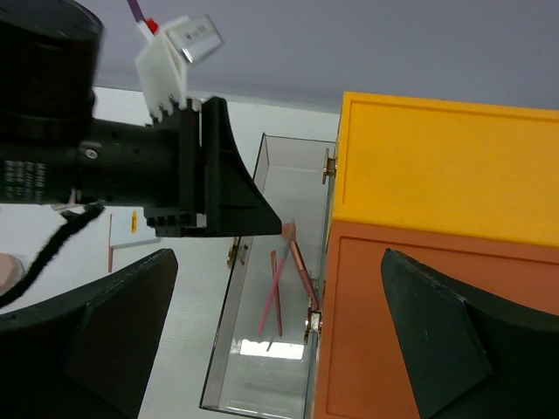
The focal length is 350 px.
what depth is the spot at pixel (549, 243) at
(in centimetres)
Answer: 28.5 cm.
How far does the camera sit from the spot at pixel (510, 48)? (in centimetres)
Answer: 53.3 cm.
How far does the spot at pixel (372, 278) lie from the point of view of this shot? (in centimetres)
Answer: 27.7 cm.
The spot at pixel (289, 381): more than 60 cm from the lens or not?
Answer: No.
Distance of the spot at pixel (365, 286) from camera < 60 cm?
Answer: Yes.
